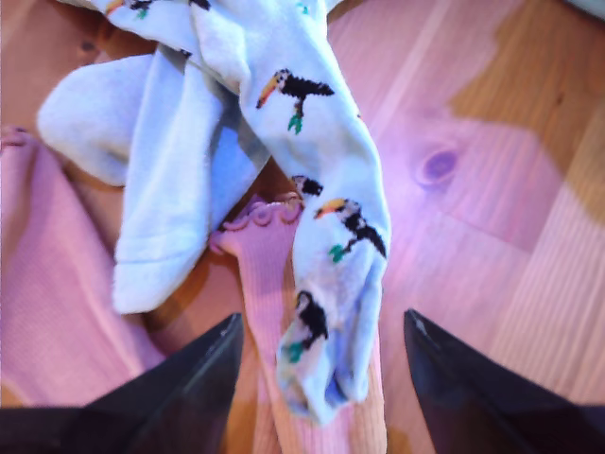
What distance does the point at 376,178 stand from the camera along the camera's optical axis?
0.481 feet

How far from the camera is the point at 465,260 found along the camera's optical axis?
0.20m

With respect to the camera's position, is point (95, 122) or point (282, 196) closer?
point (95, 122)

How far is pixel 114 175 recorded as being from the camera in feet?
0.64

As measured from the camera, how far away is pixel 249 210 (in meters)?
0.20

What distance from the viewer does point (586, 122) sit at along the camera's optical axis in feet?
0.68

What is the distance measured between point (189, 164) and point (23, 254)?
0.09 meters

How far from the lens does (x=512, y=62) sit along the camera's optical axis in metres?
0.21

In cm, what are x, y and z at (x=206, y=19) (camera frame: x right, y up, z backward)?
(-3.7, 7.7, -15.5)

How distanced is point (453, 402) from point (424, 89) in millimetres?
159

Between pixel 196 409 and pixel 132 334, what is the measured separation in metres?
0.09

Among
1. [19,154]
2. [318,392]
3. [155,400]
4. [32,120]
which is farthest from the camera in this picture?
[32,120]

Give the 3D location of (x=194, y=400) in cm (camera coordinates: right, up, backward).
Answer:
(-2.5, -3.7, -9.4)

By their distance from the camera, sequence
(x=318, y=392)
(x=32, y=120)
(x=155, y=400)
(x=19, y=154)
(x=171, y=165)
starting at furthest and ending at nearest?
(x=32, y=120)
(x=19, y=154)
(x=171, y=165)
(x=318, y=392)
(x=155, y=400)

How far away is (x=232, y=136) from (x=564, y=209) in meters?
0.16

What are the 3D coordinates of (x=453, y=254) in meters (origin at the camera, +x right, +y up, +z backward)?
(0.067, -0.010, -0.198)

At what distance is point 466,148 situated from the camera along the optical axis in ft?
0.68

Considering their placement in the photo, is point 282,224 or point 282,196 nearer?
point 282,224

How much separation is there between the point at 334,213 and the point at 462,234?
3.28 inches

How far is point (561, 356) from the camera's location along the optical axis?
0.19 metres

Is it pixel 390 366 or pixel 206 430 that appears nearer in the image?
pixel 206 430

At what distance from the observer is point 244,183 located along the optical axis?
0.19m

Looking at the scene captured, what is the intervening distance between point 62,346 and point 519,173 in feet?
0.73
